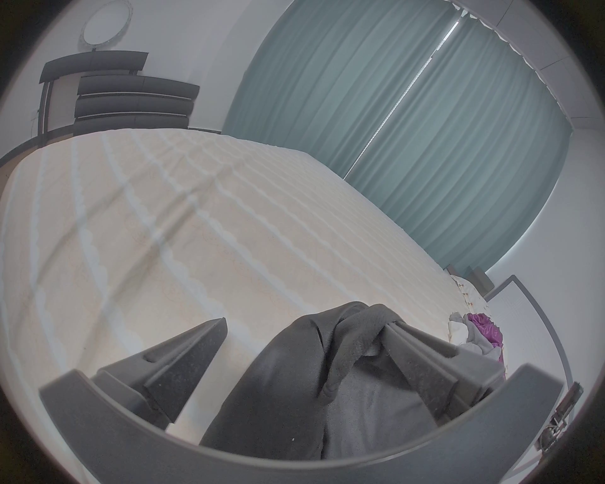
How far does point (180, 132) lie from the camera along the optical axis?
357mm

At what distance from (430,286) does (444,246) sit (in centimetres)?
105.7

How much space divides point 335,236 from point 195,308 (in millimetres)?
307

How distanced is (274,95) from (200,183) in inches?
68.00

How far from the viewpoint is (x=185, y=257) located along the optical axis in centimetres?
15.3

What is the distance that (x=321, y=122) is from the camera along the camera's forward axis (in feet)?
4.075

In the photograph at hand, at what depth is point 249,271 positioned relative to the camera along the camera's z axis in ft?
0.617

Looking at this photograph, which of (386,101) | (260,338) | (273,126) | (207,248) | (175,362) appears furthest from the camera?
(273,126)

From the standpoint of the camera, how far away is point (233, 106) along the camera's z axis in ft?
4.931

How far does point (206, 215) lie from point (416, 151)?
1.491 metres

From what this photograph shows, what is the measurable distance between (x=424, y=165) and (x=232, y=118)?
6.809ft

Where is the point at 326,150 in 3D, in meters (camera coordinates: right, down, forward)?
(0.218, -0.812, 1.328)

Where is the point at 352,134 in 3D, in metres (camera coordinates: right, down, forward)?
(0.424, -0.898, 1.183)

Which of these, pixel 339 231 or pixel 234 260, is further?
pixel 339 231

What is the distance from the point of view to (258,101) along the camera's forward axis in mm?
1377

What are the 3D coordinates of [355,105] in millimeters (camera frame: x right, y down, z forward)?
(446, -1134, 1067)

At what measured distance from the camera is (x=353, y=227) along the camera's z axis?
476 millimetres

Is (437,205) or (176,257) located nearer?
(176,257)

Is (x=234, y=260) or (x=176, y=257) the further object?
(x=234, y=260)

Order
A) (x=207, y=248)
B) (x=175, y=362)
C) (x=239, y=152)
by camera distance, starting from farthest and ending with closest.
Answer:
(x=239, y=152) → (x=207, y=248) → (x=175, y=362)

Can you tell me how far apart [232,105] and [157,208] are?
7.097 ft

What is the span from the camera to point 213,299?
0.468 ft

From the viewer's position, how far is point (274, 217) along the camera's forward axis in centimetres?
29.5
